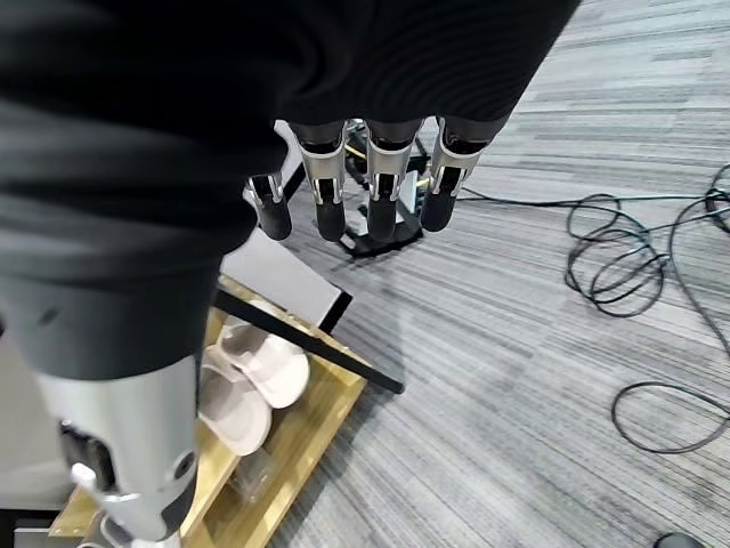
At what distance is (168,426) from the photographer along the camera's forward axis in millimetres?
67

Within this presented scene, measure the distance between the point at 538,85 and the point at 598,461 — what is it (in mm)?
997

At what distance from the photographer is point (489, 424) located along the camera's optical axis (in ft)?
2.231

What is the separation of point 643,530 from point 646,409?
0.575 ft

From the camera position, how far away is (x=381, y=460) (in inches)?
30.13

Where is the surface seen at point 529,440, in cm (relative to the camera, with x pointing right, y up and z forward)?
(32.8, -26.2, 63.3)

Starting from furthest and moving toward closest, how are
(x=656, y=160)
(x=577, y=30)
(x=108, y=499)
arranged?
(x=577, y=30), (x=656, y=160), (x=108, y=499)

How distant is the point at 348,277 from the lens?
1097 mm

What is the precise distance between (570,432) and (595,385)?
9.2cm

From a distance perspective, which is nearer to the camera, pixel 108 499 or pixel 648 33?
pixel 108 499

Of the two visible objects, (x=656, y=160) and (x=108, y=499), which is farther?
(x=656, y=160)

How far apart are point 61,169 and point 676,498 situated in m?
0.753

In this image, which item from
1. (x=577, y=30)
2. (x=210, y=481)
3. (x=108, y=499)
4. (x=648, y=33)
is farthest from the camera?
(x=577, y=30)

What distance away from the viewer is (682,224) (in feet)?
2.154

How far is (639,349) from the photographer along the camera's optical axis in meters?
0.608

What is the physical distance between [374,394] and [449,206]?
0.742 m

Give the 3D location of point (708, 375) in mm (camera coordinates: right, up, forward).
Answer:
(566, -129, 543)

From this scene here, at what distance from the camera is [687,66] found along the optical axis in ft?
2.590

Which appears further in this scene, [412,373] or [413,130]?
[412,373]

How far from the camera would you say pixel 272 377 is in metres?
0.596

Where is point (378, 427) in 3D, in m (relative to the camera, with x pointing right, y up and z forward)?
(0.076, -0.305, 0.807)

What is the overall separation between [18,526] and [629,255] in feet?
4.048

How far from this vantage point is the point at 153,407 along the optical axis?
0.063 metres
